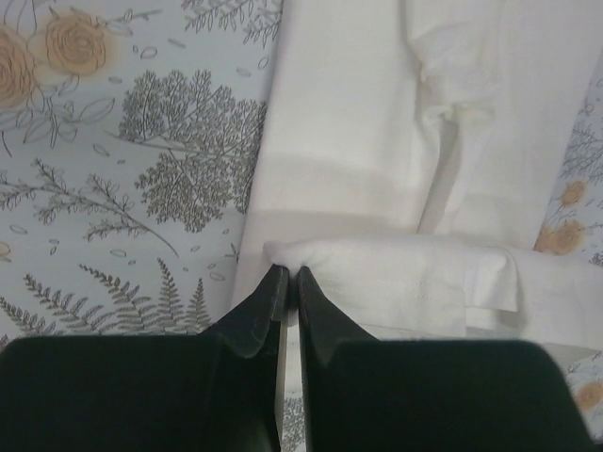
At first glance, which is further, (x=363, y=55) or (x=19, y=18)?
(x=363, y=55)

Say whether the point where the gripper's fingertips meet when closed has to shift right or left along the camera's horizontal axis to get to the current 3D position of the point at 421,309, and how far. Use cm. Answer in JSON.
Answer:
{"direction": "right", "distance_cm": 6.4}

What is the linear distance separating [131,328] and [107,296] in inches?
1.03

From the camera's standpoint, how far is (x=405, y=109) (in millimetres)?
222

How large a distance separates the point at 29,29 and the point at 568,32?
31.7 centimetres

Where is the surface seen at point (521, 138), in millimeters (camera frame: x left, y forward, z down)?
(-157, 252, -62)

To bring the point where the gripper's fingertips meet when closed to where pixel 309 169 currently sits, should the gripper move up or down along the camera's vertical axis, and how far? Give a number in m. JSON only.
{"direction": "up", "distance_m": 0.053}

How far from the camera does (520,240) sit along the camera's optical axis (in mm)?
282

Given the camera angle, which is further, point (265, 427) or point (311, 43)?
point (311, 43)

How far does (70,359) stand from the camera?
32 millimetres

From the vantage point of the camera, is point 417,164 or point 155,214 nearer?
point 155,214

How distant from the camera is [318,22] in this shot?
0.203 m

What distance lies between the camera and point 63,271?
210mm

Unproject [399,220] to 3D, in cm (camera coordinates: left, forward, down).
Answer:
(-6.8, 24.1, -0.6)

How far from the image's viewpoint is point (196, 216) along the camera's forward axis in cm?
22.0

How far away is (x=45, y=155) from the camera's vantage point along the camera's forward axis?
0.190 m

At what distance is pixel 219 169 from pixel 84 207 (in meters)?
0.077

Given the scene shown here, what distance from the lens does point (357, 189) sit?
0.230 metres

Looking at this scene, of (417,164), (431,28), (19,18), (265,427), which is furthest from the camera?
(417,164)

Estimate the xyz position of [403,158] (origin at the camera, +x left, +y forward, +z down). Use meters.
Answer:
(-0.069, 0.232, -0.044)

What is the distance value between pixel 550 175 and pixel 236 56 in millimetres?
243

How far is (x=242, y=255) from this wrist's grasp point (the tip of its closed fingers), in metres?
0.086

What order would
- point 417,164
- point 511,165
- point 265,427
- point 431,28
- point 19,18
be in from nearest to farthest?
point 265,427, point 19,18, point 431,28, point 417,164, point 511,165

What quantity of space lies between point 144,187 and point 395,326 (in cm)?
15.3

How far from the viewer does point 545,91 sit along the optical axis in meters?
0.247

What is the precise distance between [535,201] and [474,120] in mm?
101

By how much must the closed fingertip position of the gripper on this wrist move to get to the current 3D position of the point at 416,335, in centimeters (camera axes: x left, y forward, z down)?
(-6.1, 3.0, 3.4)
